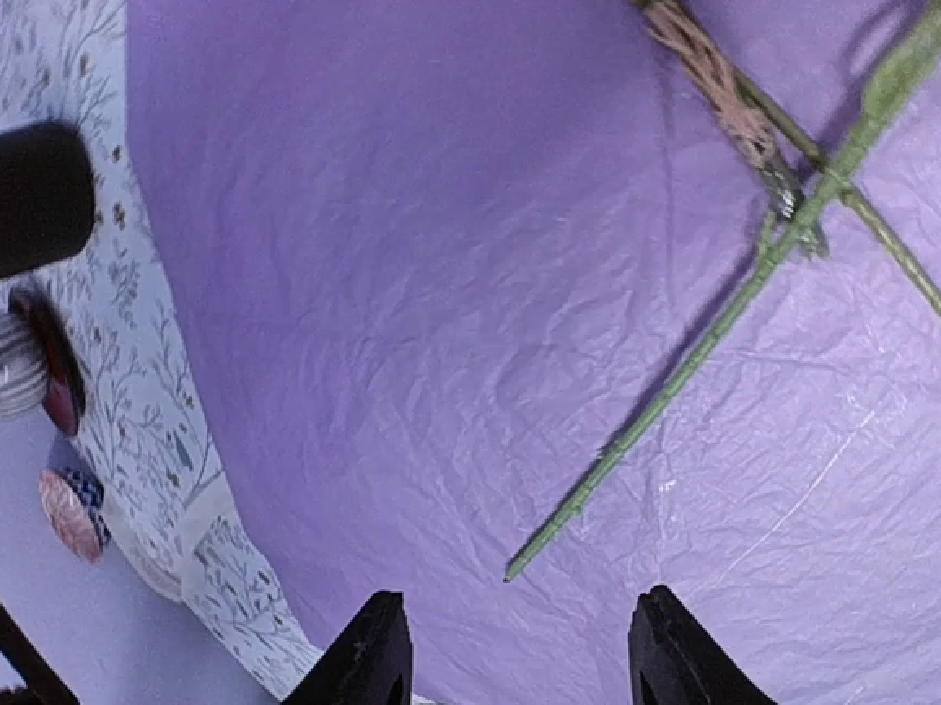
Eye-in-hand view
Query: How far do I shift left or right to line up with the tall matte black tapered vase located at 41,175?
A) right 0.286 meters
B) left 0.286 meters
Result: B) left 0.286 meters
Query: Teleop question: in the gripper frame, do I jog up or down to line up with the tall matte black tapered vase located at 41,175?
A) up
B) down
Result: A) up
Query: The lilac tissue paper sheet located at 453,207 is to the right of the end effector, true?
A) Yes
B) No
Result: B) No
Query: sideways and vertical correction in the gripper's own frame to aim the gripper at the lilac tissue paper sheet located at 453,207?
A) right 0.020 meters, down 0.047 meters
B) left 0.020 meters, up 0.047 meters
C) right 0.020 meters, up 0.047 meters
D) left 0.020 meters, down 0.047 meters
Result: B) left 0.020 meters, up 0.047 meters
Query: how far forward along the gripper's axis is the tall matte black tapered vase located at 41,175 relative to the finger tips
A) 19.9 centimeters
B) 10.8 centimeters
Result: A) 19.9 centimeters
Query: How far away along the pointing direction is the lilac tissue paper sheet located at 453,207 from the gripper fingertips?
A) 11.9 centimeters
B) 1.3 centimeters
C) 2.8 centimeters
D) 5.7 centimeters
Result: A) 11.9 centimeters
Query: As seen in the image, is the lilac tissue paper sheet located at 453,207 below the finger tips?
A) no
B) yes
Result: A) no
